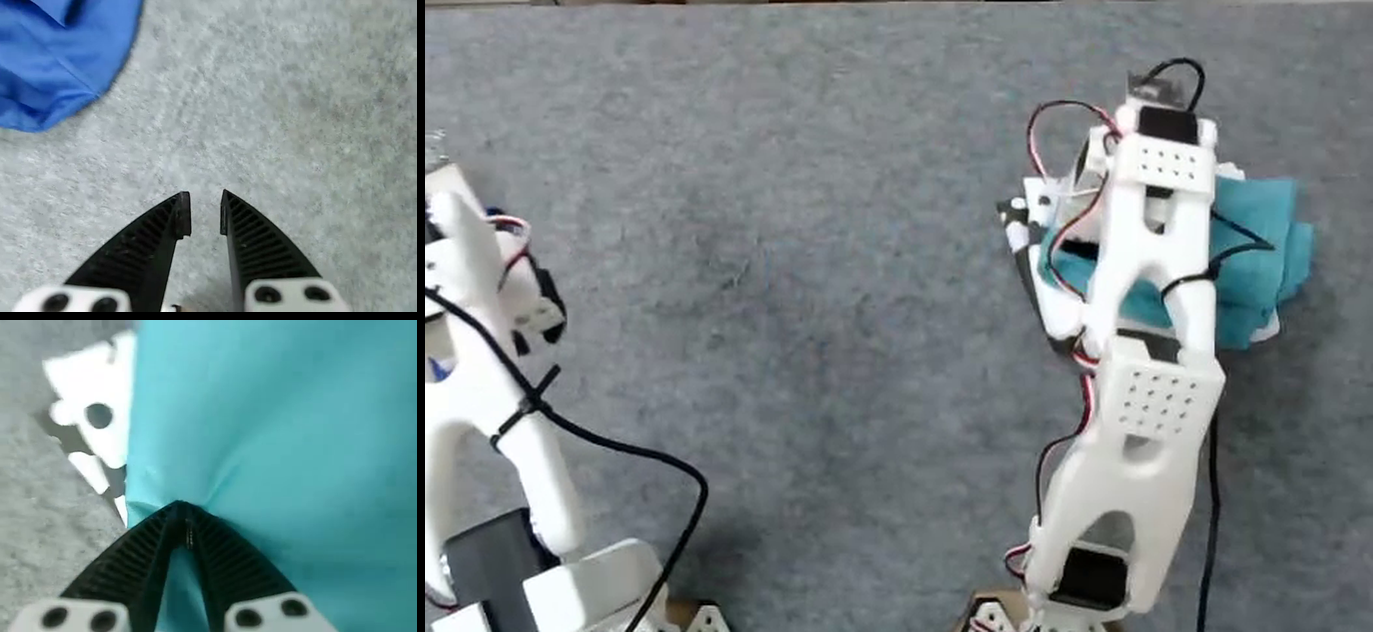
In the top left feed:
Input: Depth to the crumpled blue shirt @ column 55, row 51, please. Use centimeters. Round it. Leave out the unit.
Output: 18
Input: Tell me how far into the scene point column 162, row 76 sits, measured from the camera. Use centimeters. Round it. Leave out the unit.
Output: 20
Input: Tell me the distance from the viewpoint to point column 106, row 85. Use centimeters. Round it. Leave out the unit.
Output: 19
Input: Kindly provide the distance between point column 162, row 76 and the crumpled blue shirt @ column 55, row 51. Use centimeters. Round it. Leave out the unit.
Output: 7
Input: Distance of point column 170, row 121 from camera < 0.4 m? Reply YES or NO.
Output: YES.
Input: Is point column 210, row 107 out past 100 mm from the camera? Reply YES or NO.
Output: YES.
